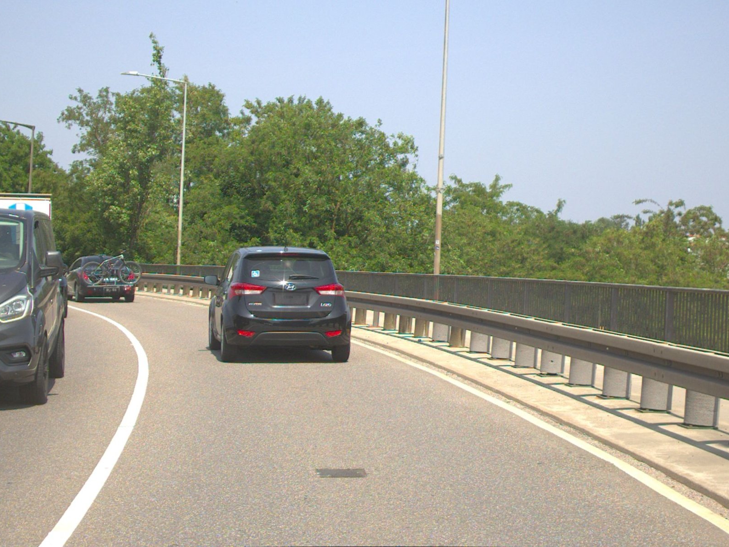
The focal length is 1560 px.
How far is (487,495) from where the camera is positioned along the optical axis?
982 cm

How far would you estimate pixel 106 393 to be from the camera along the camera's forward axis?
1650cm

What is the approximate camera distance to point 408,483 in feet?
33.4

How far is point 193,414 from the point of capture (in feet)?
47.6

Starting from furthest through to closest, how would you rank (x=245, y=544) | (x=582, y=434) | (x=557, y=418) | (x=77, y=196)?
1. (x=77, y=196)
2. (x=557, y=418)
3. (x=582, y=434)
4. (x=245, y=544)

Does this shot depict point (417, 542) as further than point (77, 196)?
No

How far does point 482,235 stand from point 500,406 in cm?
5809

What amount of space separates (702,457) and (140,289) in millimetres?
36688

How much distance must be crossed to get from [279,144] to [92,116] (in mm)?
13866

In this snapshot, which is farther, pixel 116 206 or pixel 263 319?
pixel 116 206

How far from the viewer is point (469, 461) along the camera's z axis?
1142cm

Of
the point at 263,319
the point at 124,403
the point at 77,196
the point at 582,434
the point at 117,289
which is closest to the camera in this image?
the point at 582,434

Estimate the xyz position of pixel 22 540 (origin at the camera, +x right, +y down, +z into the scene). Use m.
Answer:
(-1.80, 1.39, 8.20)

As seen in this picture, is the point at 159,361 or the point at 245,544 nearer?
the point at 245,544

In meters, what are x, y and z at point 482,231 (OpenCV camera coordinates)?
(5.46, -1.95, 72.17)

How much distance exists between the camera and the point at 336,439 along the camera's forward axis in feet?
41.7

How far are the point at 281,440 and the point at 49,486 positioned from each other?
2808 millimetres

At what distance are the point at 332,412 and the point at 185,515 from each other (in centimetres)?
586

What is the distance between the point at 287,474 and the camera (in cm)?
1066

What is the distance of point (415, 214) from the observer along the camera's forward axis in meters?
69.3

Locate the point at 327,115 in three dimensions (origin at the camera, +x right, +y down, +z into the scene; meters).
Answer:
(-1.58, -6.68, 66.54)

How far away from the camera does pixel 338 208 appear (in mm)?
64800

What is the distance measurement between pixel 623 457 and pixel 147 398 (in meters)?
6.26
